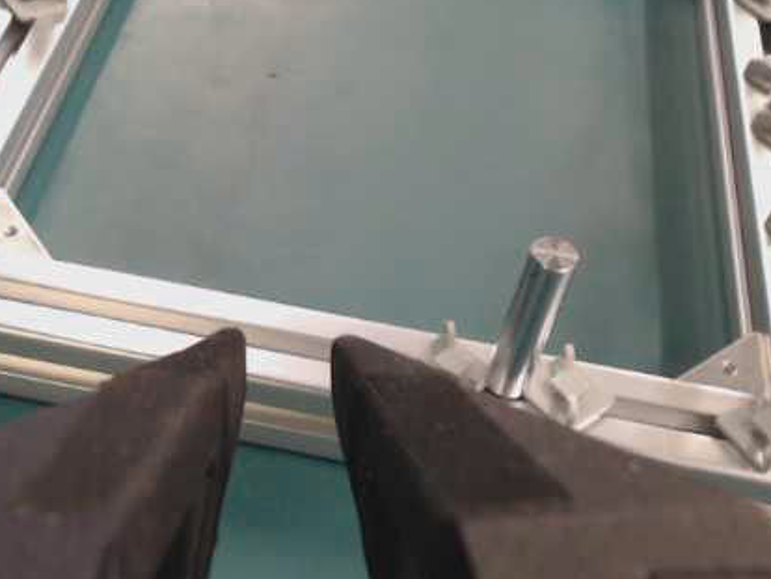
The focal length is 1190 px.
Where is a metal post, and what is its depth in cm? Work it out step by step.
Pixel: (555, 257)
Edge pixels: (509, 309), (553, 326)
Apparent size = sqrt((553 - 509)**2 + (326 - 309)**2) = 47 px
Actual size ~ 1.2 cm
Distance from the camera = focal length * actual size / apparent size = 1190 * 1.2 / 47 = 30.4 cm
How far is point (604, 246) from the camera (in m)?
0.41
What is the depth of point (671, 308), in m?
0.39
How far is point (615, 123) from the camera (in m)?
0.46
